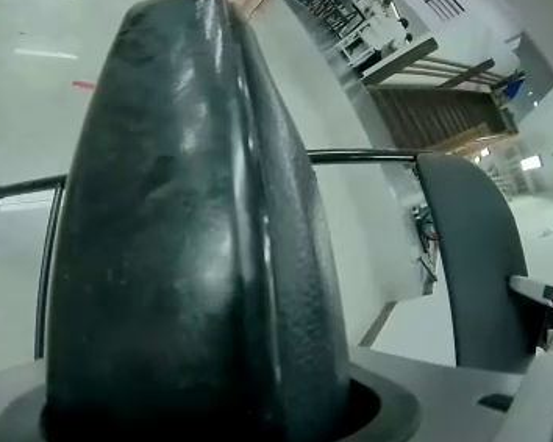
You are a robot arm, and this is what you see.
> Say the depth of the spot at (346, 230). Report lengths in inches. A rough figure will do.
Around 68 in.
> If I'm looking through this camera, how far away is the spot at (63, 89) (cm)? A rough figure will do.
Around 50 cm.
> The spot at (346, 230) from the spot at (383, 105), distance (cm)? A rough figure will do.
Around 297 cm.
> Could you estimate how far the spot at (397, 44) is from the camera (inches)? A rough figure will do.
Around 125 in.
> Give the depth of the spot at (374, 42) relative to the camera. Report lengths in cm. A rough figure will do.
Around 310 cm.
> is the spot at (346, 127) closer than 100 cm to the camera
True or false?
False.
